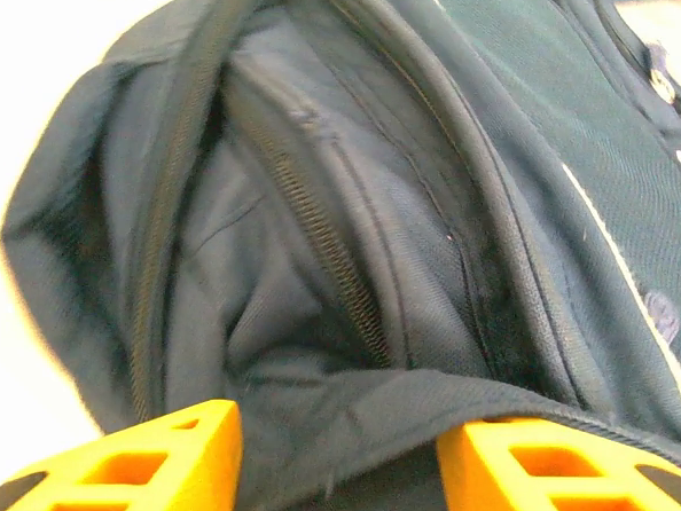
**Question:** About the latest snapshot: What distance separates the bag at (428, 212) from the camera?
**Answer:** 4.0 in

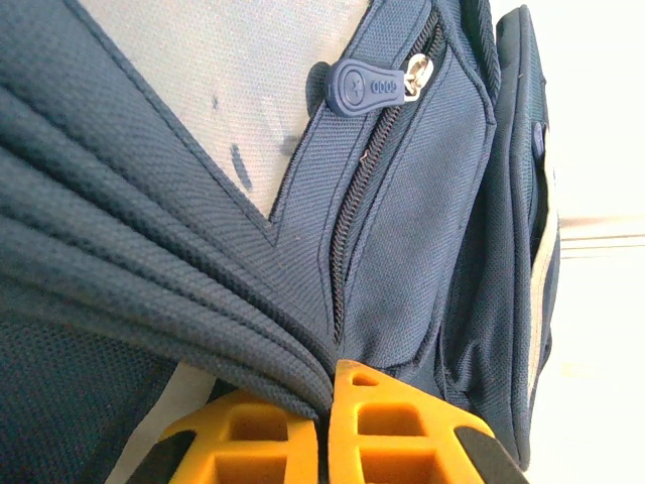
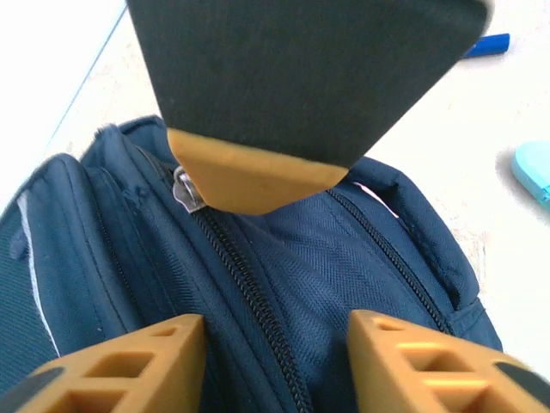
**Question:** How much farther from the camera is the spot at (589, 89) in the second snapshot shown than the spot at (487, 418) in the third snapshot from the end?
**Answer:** 17.5 in

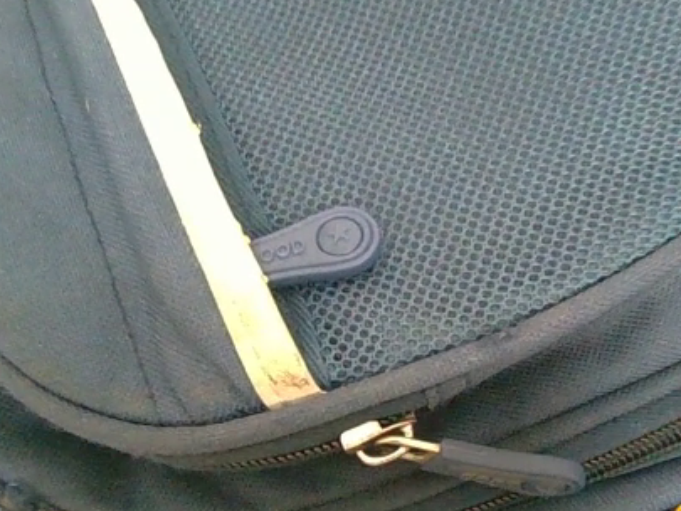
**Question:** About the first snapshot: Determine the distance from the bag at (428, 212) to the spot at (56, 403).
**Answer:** 5.7 in

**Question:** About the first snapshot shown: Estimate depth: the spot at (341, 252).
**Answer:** 3.8 in

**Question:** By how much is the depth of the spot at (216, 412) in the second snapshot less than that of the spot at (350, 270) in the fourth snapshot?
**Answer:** 1.9 in

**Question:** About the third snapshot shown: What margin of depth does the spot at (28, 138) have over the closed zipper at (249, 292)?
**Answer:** 15.1 in

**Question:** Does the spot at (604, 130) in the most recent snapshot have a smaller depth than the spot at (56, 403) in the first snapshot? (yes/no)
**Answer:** yes

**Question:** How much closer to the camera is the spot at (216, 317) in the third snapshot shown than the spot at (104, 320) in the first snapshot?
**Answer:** 1.4 in

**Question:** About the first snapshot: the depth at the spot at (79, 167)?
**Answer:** 5.0 in

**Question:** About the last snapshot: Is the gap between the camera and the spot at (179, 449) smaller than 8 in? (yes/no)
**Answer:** yes

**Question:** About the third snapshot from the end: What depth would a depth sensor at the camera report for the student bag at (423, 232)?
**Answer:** 5.3 in

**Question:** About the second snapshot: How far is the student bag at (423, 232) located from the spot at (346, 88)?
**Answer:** 2.2 in

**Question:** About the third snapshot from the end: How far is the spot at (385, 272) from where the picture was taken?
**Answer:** 4.9 in

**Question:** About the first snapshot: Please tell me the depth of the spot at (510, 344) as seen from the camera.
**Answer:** 3.8 in

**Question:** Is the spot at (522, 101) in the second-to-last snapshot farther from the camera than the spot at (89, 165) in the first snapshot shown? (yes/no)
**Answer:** yes

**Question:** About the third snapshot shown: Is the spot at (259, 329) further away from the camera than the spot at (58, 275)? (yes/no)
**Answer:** no

